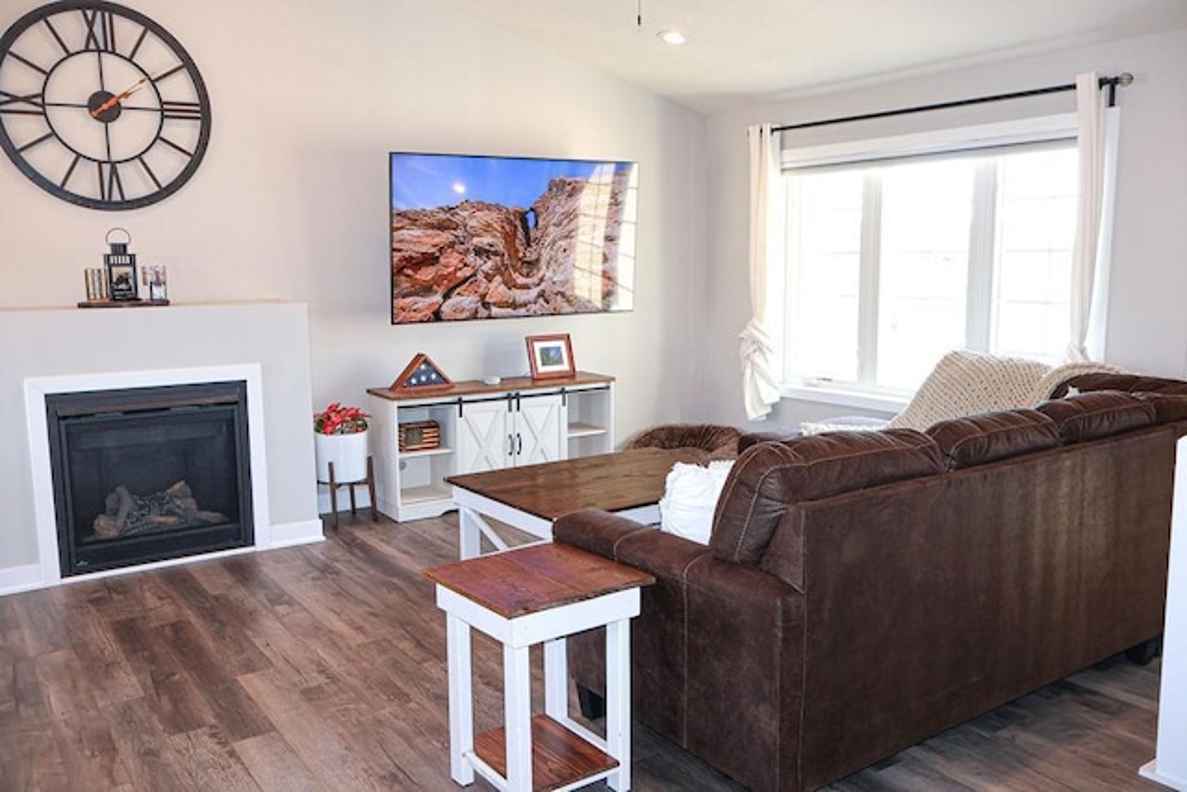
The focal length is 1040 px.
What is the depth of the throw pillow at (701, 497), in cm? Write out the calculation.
Endpoints: (718, 459), (692, 541)
Physical size ≈ 24.2 cm
Apparent size = √((718 − 692)² + (541 − 459)²) = 86 px
Distance = focal length × physical size / apparent size = 1040 × 24.2 / 86 = 292.7 cm
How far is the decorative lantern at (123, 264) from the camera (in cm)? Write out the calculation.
Endpoints: (116, 227), (124, 302)
Physical size ≈ 35.2 cm
Apparent size = √((124 − 116)² + (302 − 227)²) = 75 px
Distance = focal length × physical size / apparent size = 1040 × 35.2 / 75 = 488.1 cm
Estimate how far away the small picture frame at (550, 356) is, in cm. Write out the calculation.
Endpoints: (527, 357), (573, 357)
Physical size ≈ 28.2 cm
Apparent size = 573 − 527 = 46 px
Distance = focal length × physical size / apparent size = 1040 × 28.2 / 46 = 637.6 cm
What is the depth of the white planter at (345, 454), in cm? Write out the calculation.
Endpoints: (315, 456), (368, 456)
Physical size ≈ 28.3 cm
Apparent size = 368 − 315 = 53 px
Distance = focal length × physical size / apparent size = 1040 × 28.3 / 53 = 555.3 cm
